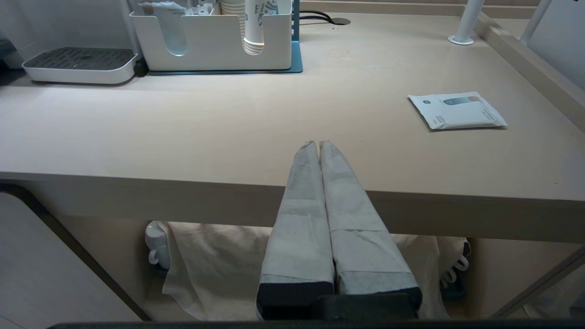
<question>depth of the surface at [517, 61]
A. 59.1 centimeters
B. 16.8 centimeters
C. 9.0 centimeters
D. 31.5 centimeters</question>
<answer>A</answer>
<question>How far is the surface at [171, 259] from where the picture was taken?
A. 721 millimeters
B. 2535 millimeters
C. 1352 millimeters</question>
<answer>A</answer>
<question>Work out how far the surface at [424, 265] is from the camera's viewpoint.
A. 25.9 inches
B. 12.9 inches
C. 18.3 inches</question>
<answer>A</answer>
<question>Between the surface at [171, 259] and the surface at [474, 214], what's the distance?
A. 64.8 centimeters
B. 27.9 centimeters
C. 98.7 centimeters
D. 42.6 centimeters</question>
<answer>A</answer>
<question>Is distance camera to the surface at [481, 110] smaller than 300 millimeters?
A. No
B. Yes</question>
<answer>A</answer>
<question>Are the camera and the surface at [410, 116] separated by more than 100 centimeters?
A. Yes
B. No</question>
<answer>B</answer>
